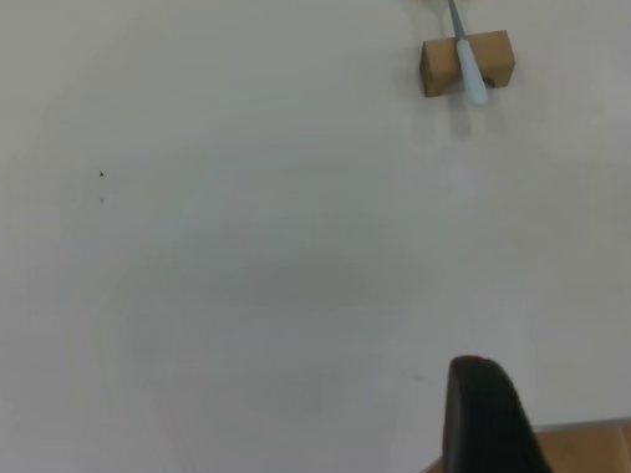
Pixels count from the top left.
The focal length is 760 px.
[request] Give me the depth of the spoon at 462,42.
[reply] Close to 53.8 centimeters.
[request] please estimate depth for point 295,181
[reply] I'd say 53.5 centimeters.
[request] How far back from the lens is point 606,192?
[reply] Point 606,192 sits about 52.5 centimeters away.
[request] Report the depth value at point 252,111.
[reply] Its depth is about 56.0 centimeters.
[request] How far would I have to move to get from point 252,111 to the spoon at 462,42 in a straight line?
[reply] Just about 15.7 centimeters.
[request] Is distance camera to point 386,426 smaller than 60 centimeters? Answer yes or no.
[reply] yes
